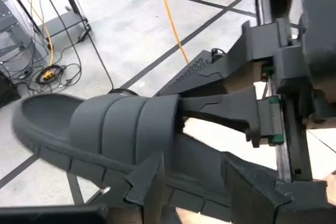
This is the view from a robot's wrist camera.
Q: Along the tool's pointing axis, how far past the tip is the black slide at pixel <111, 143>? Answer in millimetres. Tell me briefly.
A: I'd say 25 millimeters.
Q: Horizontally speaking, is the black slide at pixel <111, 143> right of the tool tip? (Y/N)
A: N.
